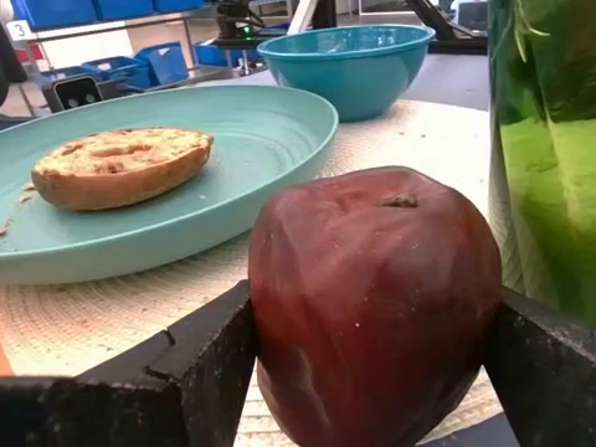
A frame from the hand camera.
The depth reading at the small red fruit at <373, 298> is 0.073 m.
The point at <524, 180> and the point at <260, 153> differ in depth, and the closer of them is the point at <524, 180>.
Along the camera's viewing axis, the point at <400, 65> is 0.312 m out.
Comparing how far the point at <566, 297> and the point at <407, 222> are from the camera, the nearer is the point at <407, 222>.
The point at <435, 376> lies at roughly 0.077 m from the camera.
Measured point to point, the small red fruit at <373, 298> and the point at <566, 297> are 0.073 m apart.
